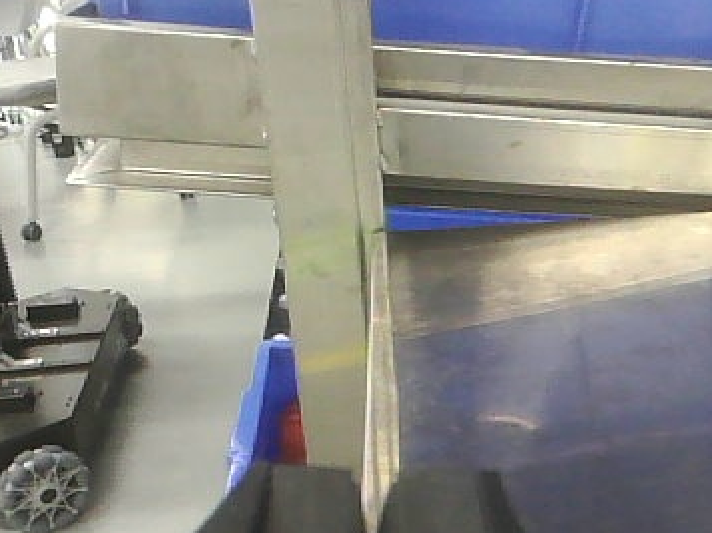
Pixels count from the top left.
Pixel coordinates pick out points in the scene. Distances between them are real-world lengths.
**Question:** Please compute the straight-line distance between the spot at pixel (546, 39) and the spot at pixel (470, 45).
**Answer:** 0.053 meters

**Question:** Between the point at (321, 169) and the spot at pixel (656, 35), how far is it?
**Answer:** 0.243 meters

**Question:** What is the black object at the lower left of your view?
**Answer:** It is a low, wheeled robot base on the floor.

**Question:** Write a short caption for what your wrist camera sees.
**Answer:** Gripper at a metal frame

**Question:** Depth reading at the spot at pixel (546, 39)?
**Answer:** 0.654 meters

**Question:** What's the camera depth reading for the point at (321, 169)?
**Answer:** 0.586 meters

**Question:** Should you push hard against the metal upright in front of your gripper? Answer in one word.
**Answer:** No

